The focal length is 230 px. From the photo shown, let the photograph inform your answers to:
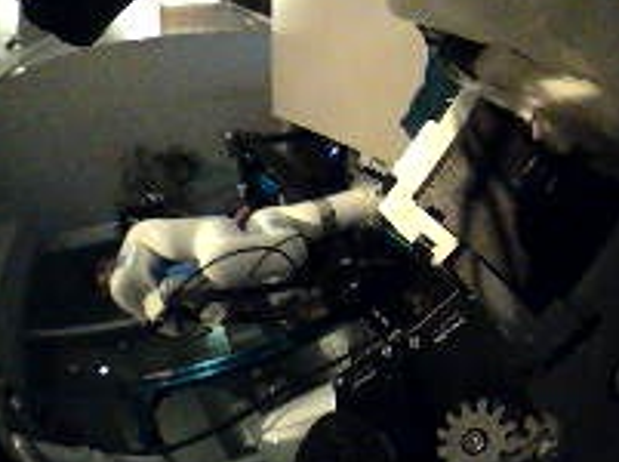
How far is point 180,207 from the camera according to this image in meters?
2.337

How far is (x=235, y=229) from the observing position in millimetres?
450

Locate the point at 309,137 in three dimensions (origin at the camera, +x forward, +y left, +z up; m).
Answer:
(1.317, 0.007, 0.559)

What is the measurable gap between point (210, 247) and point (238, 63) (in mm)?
1914

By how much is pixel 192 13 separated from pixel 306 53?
4.483m

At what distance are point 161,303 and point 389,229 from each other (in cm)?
53.3

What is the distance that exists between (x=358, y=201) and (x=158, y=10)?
5078mm

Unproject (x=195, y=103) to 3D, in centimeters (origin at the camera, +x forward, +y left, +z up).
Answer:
(168.9, 101.5, 103.9)

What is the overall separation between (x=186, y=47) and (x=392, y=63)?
184.3 cm

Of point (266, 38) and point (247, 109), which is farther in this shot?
point (247, 109)

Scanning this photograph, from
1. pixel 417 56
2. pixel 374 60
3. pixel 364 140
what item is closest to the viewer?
pixel 417 56

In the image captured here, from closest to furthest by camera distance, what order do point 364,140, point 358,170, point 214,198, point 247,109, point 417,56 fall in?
point 417,56
point 364,140
point 358,170
point 247,109
point 214,198

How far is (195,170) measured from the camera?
7.012 feet

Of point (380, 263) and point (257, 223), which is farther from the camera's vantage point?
point (380, 263)

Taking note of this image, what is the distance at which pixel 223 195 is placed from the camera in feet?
8.162

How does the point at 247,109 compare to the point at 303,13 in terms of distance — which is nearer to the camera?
the point at 303,13

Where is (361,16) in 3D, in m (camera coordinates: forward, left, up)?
(0.360, -0.108, 0.464)

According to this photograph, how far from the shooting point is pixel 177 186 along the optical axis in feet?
7.063

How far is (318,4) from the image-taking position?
1.524ft

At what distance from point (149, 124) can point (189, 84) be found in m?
0.494

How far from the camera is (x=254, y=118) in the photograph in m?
2.035

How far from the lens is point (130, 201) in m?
2.012

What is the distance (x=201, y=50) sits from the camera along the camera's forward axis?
1.393m
